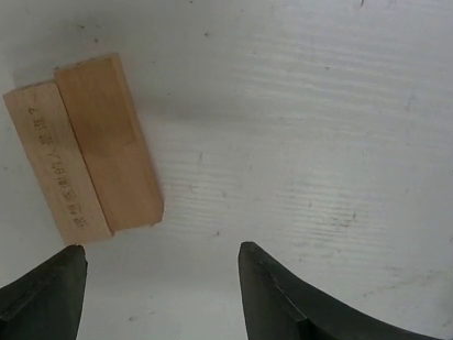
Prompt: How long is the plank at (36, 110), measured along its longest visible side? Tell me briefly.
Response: Best guess, 7.4 centimeters.

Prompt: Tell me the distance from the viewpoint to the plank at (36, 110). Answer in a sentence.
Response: I'd say 17.7 centimeters.

